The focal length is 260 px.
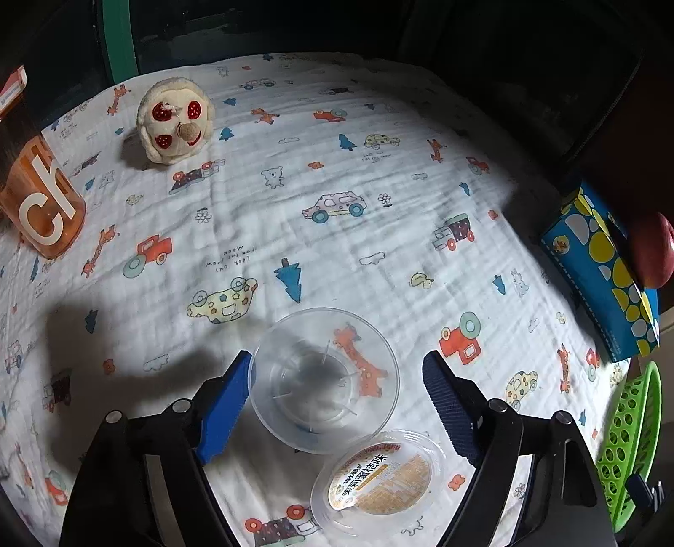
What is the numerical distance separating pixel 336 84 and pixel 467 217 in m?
0.298

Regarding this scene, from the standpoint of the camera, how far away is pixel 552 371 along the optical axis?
170mm

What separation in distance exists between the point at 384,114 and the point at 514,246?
0.238 m

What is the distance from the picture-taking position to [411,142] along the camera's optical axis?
268mm

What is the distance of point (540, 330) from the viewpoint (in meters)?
0.186

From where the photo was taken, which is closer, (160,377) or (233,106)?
(160,377)

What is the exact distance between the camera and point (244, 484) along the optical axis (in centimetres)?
11.2

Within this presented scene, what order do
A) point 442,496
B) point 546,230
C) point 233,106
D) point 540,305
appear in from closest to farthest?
point 442,496 → point 540,305 → point 546,230 → point 233,106

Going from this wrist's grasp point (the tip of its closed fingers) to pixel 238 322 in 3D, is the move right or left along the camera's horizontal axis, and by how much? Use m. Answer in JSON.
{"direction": "left", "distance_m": 0.061}

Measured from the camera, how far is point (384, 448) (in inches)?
4.00

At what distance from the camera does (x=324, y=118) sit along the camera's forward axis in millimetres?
264

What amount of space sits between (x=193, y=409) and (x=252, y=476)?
0.086 m

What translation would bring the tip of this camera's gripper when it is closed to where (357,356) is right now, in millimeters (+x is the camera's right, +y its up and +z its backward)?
(13, -7, -21)

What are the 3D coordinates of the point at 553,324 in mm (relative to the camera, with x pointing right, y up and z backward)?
(220, -38, -192)

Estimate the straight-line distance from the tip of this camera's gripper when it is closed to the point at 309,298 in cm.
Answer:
5.0

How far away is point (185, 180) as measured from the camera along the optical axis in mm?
195

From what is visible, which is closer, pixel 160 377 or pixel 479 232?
pixel 160 377

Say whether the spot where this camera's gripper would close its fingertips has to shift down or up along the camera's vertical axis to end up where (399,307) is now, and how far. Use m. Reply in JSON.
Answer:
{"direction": "up", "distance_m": 0.020}

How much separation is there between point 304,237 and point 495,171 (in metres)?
0.288

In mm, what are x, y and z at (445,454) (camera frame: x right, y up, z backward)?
(73, -113, -135)

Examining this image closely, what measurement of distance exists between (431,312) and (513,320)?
0.284ft

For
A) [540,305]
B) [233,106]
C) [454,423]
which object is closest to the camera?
[454,423]

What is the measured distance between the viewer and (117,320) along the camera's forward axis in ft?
0.446

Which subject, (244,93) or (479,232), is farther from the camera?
(244,93)

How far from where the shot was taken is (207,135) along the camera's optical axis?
203mm

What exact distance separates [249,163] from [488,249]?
24.0 centimetres

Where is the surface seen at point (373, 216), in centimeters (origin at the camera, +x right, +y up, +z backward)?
(3.0, 5.8, -20.6)
